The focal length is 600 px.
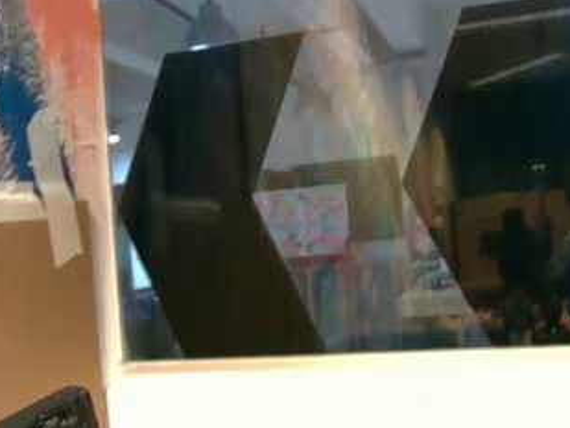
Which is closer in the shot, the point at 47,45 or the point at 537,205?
the point at 537,205

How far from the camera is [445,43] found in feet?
2.342

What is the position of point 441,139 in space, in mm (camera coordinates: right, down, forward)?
(193, -92, 718)

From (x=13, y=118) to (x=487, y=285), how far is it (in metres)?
0.587

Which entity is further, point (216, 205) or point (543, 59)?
point (216, 205)

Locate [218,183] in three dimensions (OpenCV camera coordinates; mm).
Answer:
(-85, -41, 826)

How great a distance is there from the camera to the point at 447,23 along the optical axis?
2.338 ft

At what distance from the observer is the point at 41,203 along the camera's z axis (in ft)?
2.492

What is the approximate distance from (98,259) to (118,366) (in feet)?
0.478

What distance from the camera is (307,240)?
0.782m

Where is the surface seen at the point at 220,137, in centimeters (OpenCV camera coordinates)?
(-8.3, -10.3, 82.4)

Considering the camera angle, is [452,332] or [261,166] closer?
[452,332]

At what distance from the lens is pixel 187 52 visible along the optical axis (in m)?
0.839

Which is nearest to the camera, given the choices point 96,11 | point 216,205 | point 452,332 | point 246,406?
point 452,332

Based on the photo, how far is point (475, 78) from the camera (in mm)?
702

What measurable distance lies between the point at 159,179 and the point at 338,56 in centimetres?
29.9

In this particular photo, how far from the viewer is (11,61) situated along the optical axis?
0.744 metres

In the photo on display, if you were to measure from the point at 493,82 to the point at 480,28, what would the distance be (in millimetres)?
68

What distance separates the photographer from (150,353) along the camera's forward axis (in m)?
0.858

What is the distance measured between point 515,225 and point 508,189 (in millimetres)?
45

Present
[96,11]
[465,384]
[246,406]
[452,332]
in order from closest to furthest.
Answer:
[465,384], [452,332], [246,406], [96,11]

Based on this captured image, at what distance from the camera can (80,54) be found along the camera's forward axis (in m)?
0.843

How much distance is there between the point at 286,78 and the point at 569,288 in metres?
0.441
